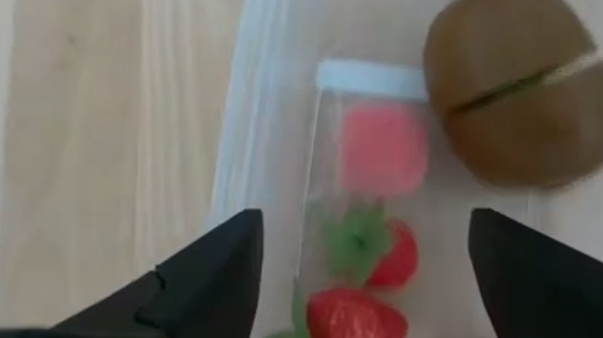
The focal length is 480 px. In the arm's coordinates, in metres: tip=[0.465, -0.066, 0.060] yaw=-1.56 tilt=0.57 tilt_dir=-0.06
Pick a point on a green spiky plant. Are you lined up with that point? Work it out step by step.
Green spiky plant: pixel (358, 235)
Spot straight below the gripper: (352, 240)
Offset right in the image ≈ 0.002 m
Offset up in the image ≈ 0.002 m
Image right, in the arm's axes = (cos(yaw), sin(yaw)) = (cos(-1.56), sin(-1.56)) = (0.011, -1.000)
Image up, in the arm's axes = (-sin(yaw), cos(yaw)) = (1.000, 0.011)
Move = offset right × image right + offset up × image up = 0.002 × (0.011, -1.000) + 0.002 × (1.000, 0.011) = (0.002, -0.002) m
Goal = tip + move = (0.465, -0.066) + (0.002, -0.002) = (0.467, -0.068) m
Length of the move = √(0.002² + (-0.002)²) = 0.003 m
Lined up (within 0.02 m)? 0.003 < 0.02, so yes
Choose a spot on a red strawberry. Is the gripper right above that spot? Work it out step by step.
Red strawberry: pixel (358, 328)
Spot straight below the gripper: (352, 240)
Offset right in the image ≈ 0.001 m
Offset up in the image ≈ -0.026 m
Image right, in the arm's axes = (cos(yaw), sin(yaw)) = (cos(-1.56), sin(-1.56)) = (0.011, -1.000)
Image up, in the arm's axes = (-sin(yaw), cos(yaw)) = (1.000, 0.011)
Move = offset right × image right + offset up × image up = 0.001 × (0.011, -1.000) + (-0.026) × (1.000, 0.011) = (-0.026, -0.001) m
Goal = tip + move = (0.465, -0.066) + (-0.026, -0.001) = (0.439, -0.067) m
Length of the move = √((-0.026)² + (-0.001)²) = 0.026 m
Lined up (within 0.02 m)? 0.026 ≥ 0.02, so no
